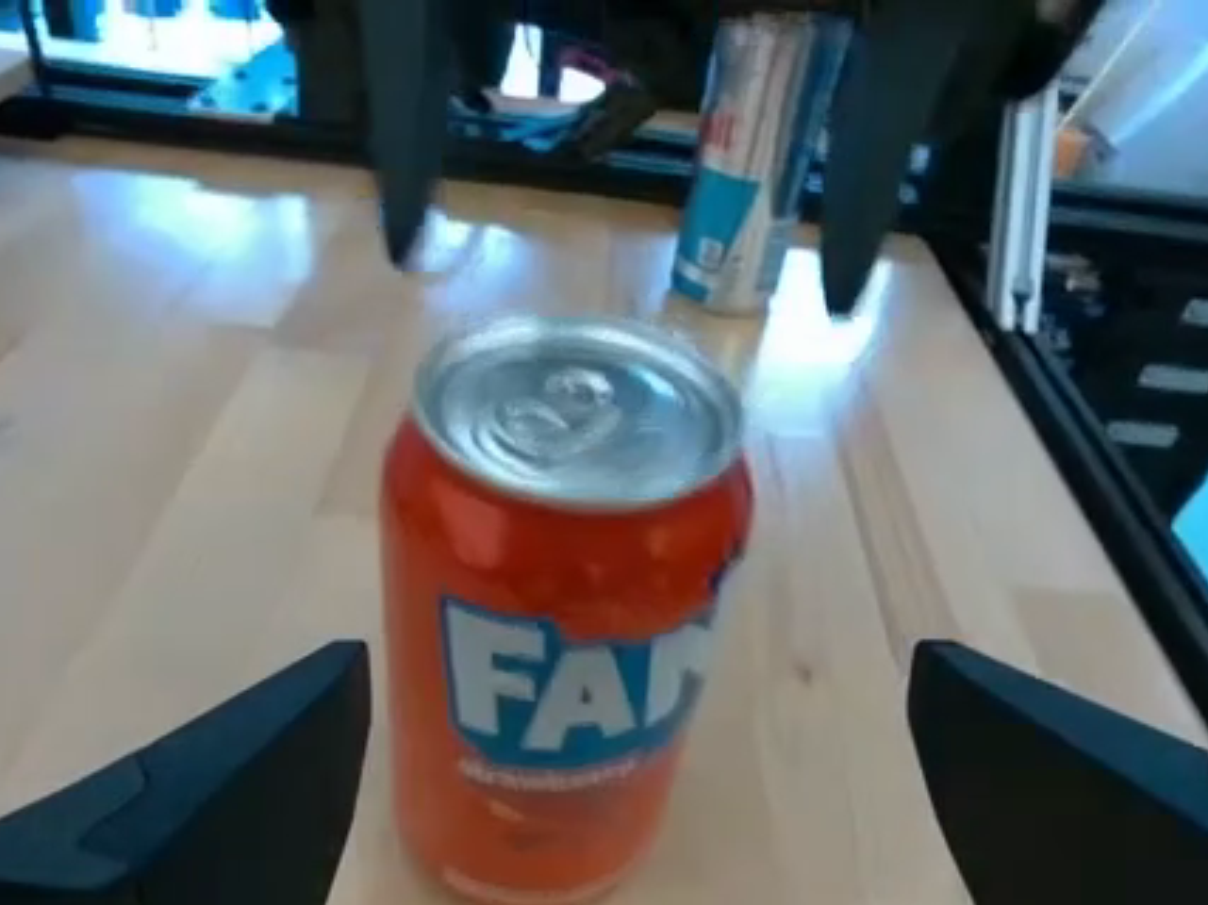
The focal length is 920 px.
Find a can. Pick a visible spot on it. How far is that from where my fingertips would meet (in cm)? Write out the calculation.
Where the fingertips would meet: pixel (630, 679), depth ~ 11.0 cm
Can: pixel (567, 482), depth ~ 12.8 cm
Forward = object depth - fingertip depth = 12.8 - 11.0 = 1.8 cm
Right of the fingertips ~ -0.7 cm
Down from the fingertips ~ -2.4 cm
Total distance = sqrt(forward**2 + right**2 + down**2) = sqrt(1.8**2 + (-0.7)**2 + (-2.4)**2) = 3.1 cm
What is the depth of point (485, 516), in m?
0.130
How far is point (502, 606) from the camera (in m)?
0.135
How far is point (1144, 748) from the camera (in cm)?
7.5
